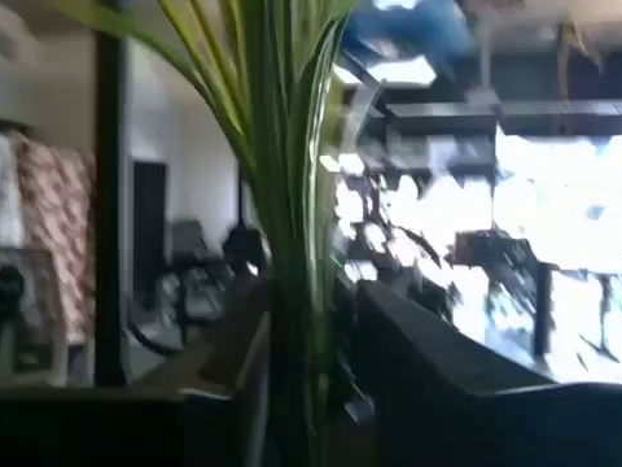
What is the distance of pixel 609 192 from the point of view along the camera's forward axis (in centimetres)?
401.9

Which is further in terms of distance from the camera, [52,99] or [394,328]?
[52,99]

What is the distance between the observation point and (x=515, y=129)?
13.744 feet

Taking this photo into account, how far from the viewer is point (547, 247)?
415.1cm

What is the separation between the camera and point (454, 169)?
432.9 centimetres

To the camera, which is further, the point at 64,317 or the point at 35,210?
the point at 35,210

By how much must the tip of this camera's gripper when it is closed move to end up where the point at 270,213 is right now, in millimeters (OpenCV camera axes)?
(-15, -23, 2)

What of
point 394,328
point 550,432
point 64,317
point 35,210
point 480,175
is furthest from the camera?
point 480,175

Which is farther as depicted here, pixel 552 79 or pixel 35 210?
pixel 552 79

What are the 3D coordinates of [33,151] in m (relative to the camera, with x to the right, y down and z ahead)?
(-1.925, -0.570, 2.774)

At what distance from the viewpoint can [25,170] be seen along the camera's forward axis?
8.848 ft

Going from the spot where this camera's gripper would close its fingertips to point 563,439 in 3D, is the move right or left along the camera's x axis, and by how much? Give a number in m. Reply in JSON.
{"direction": "right", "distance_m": 0.019}

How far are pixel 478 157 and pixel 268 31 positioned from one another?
454.6 cm

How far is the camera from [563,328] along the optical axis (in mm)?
3980

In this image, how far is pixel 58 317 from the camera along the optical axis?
1.972 metres

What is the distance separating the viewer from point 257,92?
0.369 ft

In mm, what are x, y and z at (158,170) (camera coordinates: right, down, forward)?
(-1456, -601, 3928)

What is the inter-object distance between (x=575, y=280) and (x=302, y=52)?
15.277 ft

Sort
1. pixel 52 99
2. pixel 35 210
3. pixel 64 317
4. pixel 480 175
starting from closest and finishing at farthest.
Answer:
pixel 64 317, pixel 35 210, pixel 52 99, pixel 480 175

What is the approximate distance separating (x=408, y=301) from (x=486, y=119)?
15.149ft

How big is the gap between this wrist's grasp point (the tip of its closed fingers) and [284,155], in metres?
0.040

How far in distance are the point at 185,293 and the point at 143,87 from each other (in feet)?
9.774

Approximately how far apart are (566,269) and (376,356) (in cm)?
464.7

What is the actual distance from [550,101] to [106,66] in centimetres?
453.4

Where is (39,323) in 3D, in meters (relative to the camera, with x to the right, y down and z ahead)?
(-1.311, 0.435, 1.945)

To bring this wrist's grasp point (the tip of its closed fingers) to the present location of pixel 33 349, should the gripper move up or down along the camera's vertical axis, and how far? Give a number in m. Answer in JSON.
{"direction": "down", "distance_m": 0.527}

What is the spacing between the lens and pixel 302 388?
0.345ft
